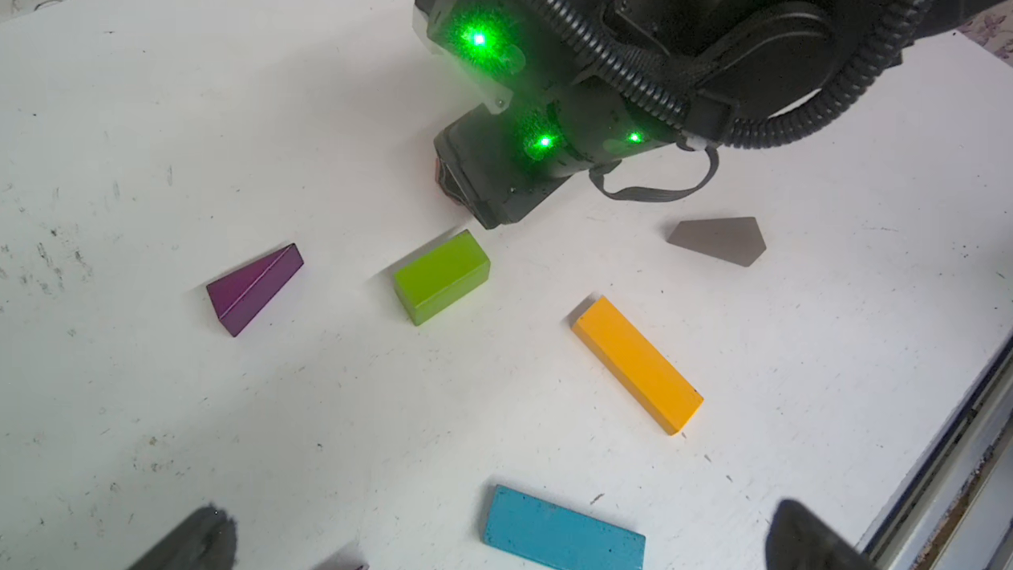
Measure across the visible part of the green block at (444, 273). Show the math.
Physical span ≈ 6.3 cm
Edges: (401, 302), (481, 250)
Span in the image = √((481 - 401)² + (302 - 250)²) = 95 px
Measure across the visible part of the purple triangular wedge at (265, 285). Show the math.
Physical span ≈ 5.9 cm
Edges: (216, 313), (299, 268)
Span in the image = √((299 - 216)² + (313 - 268)²) = 94 px
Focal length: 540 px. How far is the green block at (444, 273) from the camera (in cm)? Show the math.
Depth = focal length × physical span / span in the image = 540 × 6.3 / 95 = 35.8 cm
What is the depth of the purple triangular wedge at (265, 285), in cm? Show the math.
Depth = focal length × physical span / span in the image = 540 × 5.9 / 94 = 33.9 cm
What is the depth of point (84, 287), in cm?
36.3
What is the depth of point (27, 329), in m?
0.35
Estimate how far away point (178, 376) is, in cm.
34.2
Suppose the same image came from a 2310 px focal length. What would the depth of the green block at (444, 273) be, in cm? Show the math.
Depth = focal length × physical span / span in the image = 2310 × 6.3 / 95 = 153.2 cm
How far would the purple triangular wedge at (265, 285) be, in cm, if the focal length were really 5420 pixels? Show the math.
Depth = focal length × physical span / span in the image = 5420 × 5.9 / 94 = 340.2 cm
